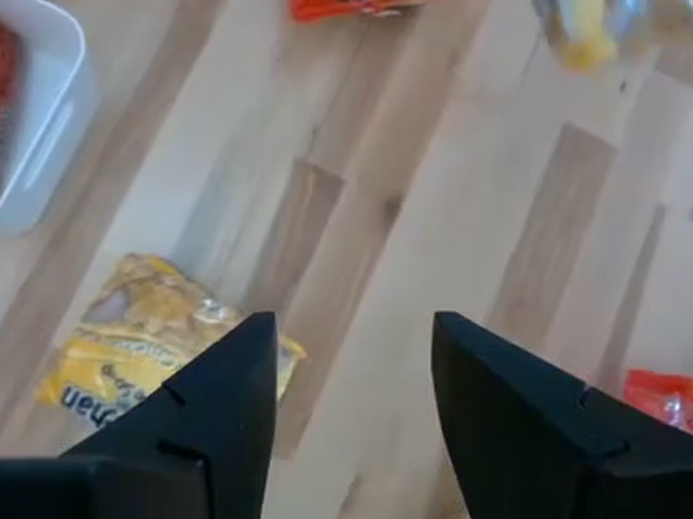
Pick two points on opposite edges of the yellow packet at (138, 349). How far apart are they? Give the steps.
Real size ~ 10.0 cm
Edge pixels: (89, 420), (188, 279)
Size in pixels = sqrt((188 - 89)**2 + (420 - 279)**2) = 172 px
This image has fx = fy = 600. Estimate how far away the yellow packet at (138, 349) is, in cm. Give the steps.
Depth = focal length * real size / size in pixels = 600 * 10.0 / 172 = 34.9 cm
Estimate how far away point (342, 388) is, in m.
0.40
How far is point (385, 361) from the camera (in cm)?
40.8
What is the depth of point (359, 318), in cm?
41.1
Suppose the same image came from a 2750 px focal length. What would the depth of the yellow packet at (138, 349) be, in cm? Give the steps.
Depth = focal length * real size / size in pixels = 2750 * 10.0 / 172 = 159.9 cm
